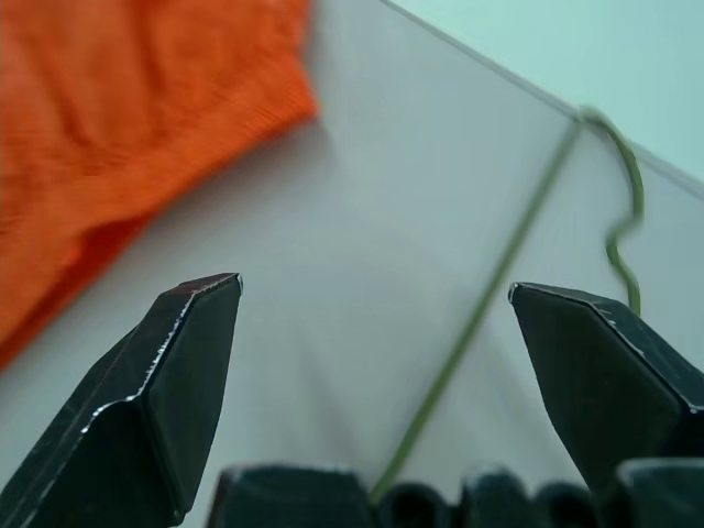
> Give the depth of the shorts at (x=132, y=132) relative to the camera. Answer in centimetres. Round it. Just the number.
17
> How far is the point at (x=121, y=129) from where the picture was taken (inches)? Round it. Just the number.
7
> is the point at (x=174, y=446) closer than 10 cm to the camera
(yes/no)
yes
